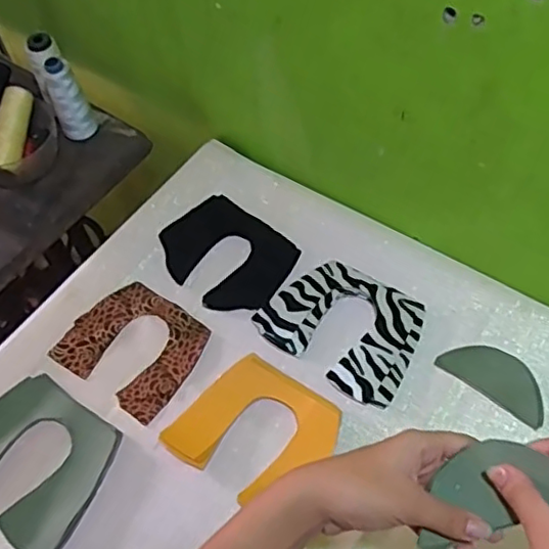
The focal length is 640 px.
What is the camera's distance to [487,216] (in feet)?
2.144

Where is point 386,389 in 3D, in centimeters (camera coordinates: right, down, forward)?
(11.3, 11.5, 64.1)

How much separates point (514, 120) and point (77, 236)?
0.834 metres

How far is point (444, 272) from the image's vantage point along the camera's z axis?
0.719 meters

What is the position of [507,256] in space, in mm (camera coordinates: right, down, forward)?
(248, -20, 678)

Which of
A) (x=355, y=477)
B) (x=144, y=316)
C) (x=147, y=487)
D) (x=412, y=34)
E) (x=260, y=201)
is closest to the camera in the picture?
(x=355, y=477)

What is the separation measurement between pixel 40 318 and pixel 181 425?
0.684 feet

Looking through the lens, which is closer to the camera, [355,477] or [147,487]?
[355,477]

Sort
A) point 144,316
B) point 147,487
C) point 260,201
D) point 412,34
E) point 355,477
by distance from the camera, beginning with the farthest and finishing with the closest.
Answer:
point 260,201 → point 144,316 → point 147,487 → point 412,34 → point 355,477

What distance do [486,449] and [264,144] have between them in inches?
20.35

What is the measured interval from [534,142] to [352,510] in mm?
361

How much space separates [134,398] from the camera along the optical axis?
26.27 inches

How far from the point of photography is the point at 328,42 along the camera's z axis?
2.062ft

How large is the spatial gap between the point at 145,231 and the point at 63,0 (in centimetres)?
36.6

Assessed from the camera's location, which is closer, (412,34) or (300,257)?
(412,34)

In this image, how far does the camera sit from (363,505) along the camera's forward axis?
1.235 ft

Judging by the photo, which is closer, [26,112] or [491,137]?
[491,137]

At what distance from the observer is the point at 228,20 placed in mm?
693

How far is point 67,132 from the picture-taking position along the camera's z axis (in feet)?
2.854

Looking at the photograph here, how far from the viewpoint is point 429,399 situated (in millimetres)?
641

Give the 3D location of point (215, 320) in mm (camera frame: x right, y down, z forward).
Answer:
(-65, 51, 707)

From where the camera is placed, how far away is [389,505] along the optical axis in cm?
37.7

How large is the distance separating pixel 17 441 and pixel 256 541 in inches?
14.37
